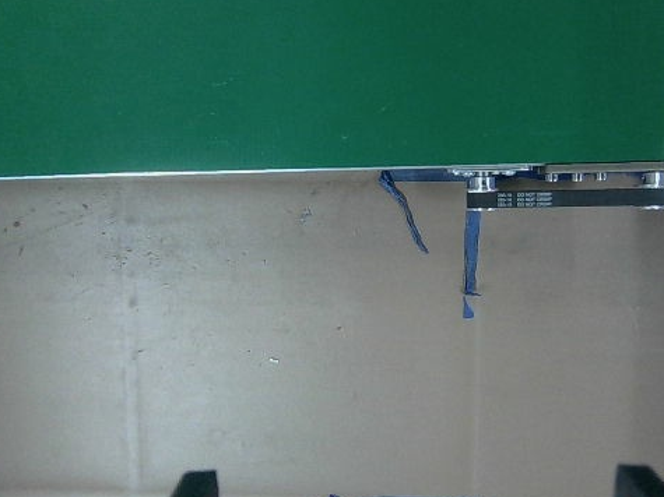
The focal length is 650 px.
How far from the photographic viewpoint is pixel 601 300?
444 mm

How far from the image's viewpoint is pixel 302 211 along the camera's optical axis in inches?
18.19

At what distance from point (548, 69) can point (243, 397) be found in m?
0.305

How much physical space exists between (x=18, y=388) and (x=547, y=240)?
15.81 inches

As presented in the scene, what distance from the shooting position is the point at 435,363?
1.512 ft

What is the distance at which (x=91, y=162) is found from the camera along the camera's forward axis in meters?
0.401

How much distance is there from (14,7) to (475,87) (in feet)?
0.923

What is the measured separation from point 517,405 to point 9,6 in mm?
421

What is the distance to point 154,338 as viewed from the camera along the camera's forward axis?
482 mm

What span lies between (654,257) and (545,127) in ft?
0.465

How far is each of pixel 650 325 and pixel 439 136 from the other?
0.686ft

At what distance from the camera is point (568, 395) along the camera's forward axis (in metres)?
0.452

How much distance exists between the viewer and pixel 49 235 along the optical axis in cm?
48.4

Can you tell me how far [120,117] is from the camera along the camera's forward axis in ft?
1.306

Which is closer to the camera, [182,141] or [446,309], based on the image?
[182,141]

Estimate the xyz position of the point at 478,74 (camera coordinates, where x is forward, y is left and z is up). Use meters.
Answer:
(0.373, -0.085, 0.101)

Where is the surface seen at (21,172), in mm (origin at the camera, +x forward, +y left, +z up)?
(407, 189, 47)

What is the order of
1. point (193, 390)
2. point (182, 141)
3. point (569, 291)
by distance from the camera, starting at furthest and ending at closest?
point (193, 390) → point (569, 291) → point (182, 141)

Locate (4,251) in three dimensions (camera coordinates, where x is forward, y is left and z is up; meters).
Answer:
(0.489, 0.239, -0.003)

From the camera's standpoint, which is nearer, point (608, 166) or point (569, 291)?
point (608, 166)

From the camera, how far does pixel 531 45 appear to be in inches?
14.52

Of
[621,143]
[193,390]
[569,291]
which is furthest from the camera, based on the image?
[193,390]

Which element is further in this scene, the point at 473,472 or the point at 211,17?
the point at 473,472
